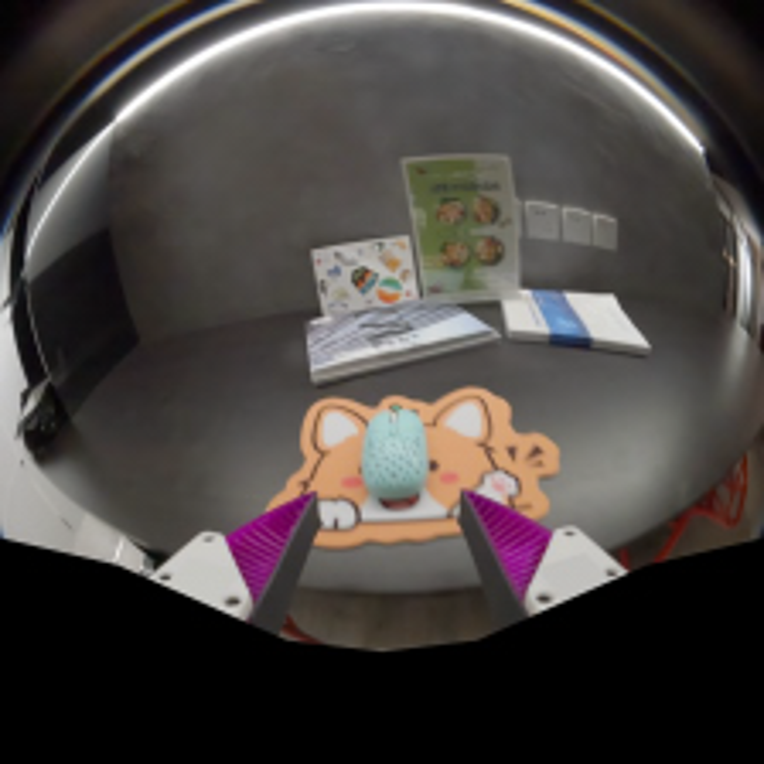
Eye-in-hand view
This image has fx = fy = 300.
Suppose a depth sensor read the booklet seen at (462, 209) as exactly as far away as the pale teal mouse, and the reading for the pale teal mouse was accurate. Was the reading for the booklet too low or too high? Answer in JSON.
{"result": "too low"}
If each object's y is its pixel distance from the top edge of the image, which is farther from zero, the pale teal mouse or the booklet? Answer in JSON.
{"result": "the pale teal mouse"}
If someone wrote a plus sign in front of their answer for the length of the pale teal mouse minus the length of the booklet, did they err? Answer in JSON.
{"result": "yes"}
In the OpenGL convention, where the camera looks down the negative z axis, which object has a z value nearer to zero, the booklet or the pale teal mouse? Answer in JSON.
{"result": "the pale teal mouse"}
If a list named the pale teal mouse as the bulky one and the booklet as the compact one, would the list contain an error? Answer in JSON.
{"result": "yes"}
